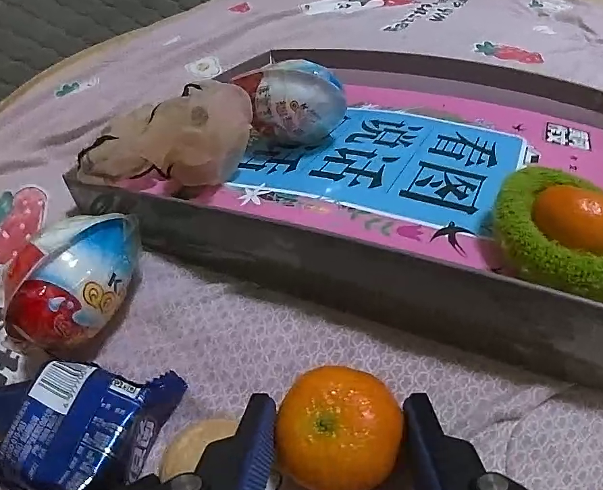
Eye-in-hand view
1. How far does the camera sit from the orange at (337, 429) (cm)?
10.1 cm
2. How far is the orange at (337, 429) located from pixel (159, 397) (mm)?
65 mm
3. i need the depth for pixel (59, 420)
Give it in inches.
4.4 in
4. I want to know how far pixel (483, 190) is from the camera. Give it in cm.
19.2 cm
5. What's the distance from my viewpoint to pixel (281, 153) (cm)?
24.8 cm
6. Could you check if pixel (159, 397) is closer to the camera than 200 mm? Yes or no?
Yes
